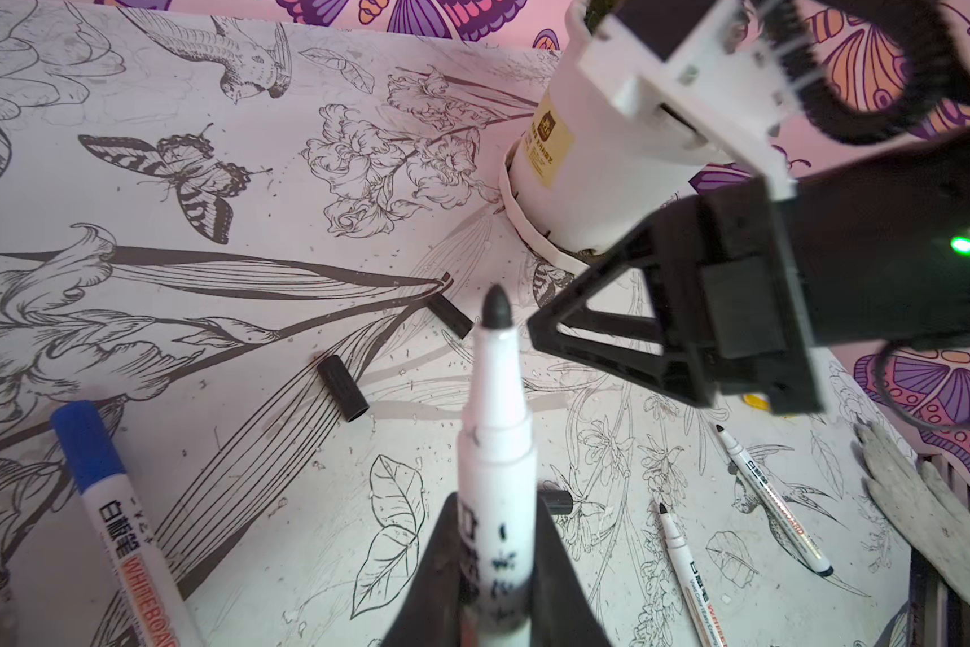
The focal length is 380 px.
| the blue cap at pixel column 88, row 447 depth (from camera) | 0.15 m |
